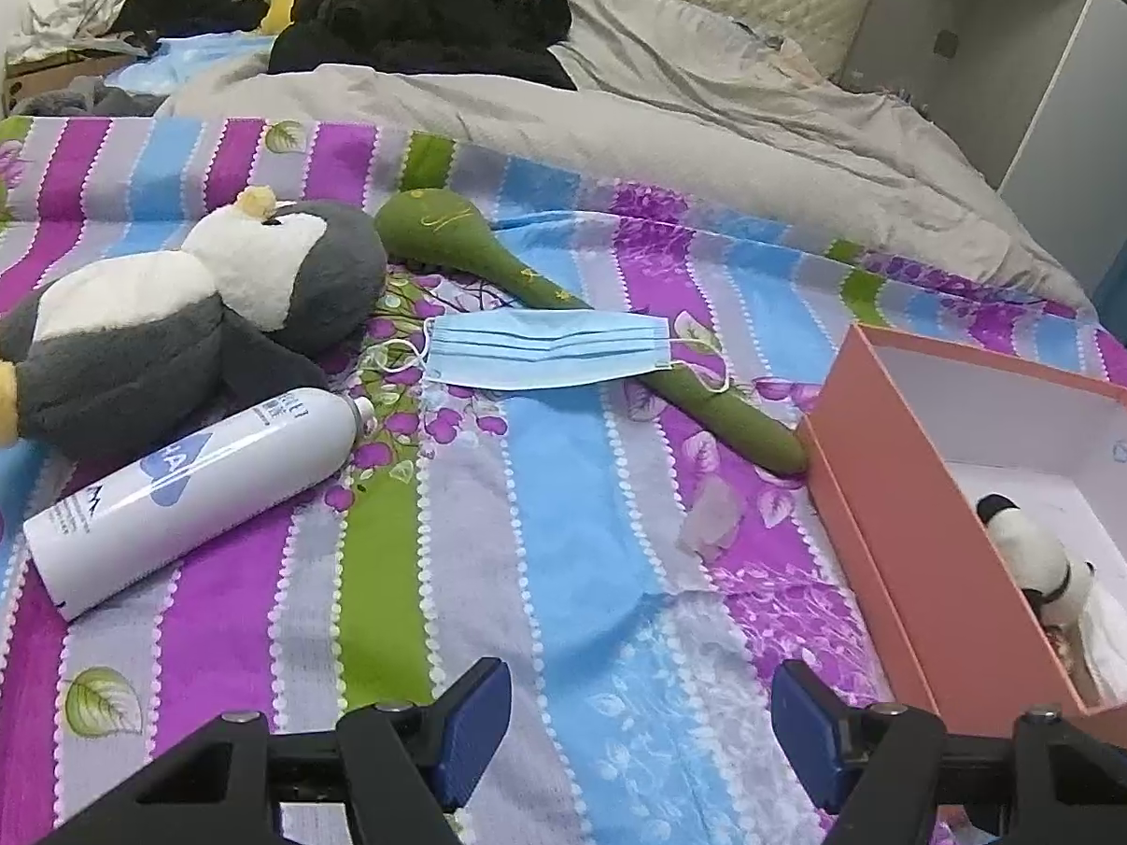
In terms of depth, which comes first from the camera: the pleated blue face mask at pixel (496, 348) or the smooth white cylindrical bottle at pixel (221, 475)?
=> the smooth white cylindrical bottle
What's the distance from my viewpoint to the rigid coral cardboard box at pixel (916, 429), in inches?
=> ~15.4 inches
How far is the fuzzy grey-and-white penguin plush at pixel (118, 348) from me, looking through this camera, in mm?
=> ~310 millimeters
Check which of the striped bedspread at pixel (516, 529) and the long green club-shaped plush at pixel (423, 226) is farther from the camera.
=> the long green club-shaped plush
